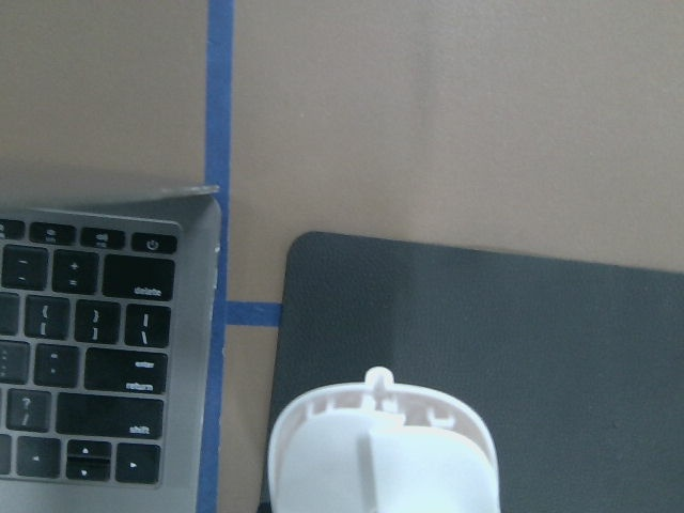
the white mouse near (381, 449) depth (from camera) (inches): 5.3
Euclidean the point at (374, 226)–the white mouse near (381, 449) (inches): 3.6
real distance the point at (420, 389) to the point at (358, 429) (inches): 2.9
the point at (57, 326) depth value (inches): 7.4
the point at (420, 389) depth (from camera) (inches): 8.0
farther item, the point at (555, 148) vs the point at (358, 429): point at (555, 148)
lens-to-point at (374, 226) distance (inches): 7.9
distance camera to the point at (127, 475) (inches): 7.7
